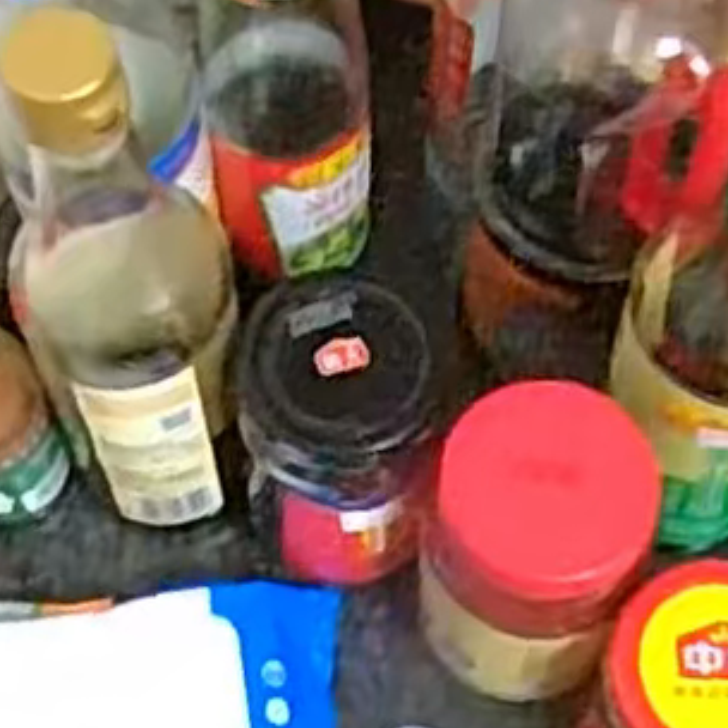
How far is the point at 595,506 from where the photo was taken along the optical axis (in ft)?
1.46

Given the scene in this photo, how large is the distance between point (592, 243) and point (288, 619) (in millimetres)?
167

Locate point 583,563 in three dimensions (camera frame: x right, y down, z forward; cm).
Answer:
(6.4, 5.9, 44.4)

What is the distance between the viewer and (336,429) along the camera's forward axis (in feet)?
1.57

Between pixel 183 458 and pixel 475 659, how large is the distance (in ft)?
0.39

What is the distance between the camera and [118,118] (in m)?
0.37

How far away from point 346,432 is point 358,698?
0.391 feet

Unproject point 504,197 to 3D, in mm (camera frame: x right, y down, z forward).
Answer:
(47, -56, 504)

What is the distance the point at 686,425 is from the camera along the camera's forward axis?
45.9 centimetres

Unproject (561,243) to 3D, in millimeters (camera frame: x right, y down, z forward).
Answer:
(65, -40, 494)

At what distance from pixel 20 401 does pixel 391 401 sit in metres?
0.13

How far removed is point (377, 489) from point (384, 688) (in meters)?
0.10

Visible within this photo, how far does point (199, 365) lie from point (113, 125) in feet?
0.37

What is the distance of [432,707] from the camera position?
1.773 feet

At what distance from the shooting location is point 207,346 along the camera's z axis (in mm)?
463

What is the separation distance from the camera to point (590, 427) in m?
0.45

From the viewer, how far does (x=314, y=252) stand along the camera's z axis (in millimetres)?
567

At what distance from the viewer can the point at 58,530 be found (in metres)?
0.57
